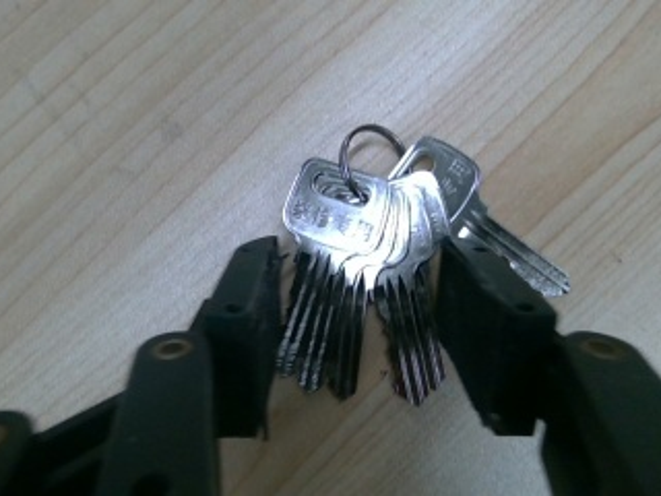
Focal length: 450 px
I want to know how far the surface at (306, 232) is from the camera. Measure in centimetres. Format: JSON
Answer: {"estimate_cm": 11.1}
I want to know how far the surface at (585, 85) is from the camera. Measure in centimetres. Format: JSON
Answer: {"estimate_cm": 11.6}
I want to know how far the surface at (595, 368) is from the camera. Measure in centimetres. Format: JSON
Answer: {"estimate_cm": 6.4}
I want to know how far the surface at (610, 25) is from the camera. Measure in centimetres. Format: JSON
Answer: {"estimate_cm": 11.8}
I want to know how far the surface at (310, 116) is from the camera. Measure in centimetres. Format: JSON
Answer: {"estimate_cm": 11.4}
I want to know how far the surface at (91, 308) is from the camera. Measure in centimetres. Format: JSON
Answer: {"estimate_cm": 10.9}
